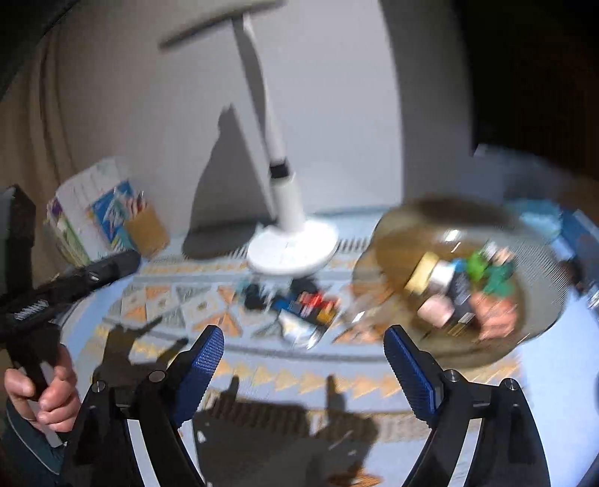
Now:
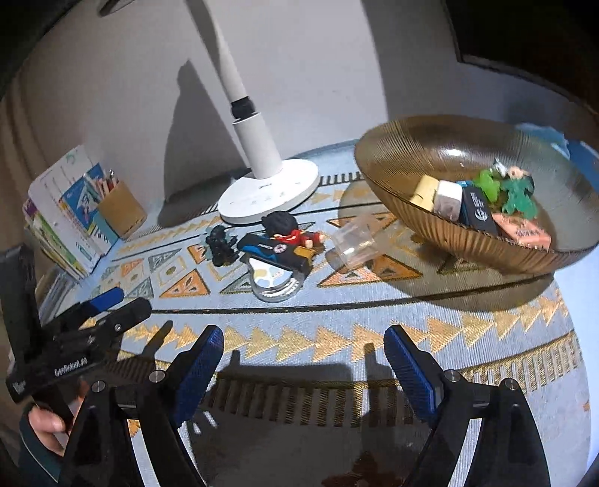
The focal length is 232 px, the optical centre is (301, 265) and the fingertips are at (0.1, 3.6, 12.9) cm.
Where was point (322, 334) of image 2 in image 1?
[334, 377]
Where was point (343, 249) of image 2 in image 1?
[354, 313]
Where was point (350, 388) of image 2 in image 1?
[353, 416]
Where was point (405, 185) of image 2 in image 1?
[408, 262]
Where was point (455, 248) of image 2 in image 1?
[436, 323]
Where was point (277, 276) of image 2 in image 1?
[302, 332]
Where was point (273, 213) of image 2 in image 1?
[301, 279]
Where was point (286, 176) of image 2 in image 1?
[310, 239]
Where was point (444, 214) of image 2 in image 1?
[432, 294]
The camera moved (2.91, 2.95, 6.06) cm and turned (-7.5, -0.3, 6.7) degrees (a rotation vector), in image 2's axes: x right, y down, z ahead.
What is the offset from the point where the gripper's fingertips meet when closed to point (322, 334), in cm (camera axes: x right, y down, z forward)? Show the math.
Same point in image 1: (334, 377)
Lens distortion: too large to triangulate
Depth: about 16.0 cm
Right of the camera = (x - centre x) * depth / focal length = (322 - 301) * 16.0 / 232 = 1.4 cm
Down from the camera = (y - centre y) * depth / focal length = (334 - 265) * 16.0 / 232 = 4.8 cm
Offset = (right, down, depth) - fingertips = (1.4, 4.8, 16.0) - (0.1, 3.6, 12.9) = (1.3, 1.2, 3.1) cm
Would the fingertips close on that exact spot? no
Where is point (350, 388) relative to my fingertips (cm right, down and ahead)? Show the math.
Same point in image 1: (353, 416)
Lens distortion: too large to triangulate
Depth: about 12.8 cm
Right of the camera: about 3.0 cm
Down from the camera: about 7.7 cm
Offset = (right, down, depth) - fingertips = (3.0, 7.7, 12.8) - (0.1, 3.6, 12.9) = (2.9, 4.1, -0.1) cm
Would the fingertips close on that exact spot? no
